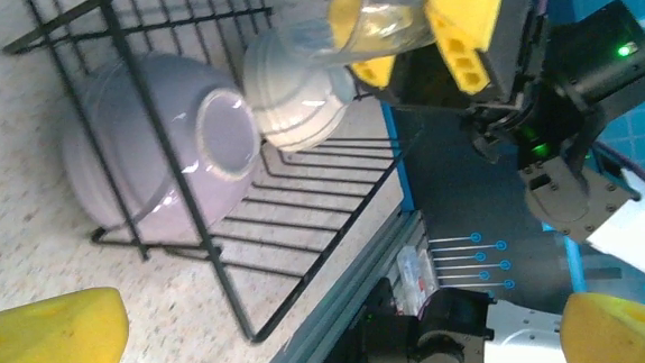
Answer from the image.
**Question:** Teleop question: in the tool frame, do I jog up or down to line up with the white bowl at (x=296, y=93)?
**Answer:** Down.

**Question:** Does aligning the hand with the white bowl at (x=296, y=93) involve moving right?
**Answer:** Nope

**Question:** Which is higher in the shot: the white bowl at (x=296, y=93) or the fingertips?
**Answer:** The white bowl at (x=296, y=93).

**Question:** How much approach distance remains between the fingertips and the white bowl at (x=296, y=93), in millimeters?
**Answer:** 269 millimeters.

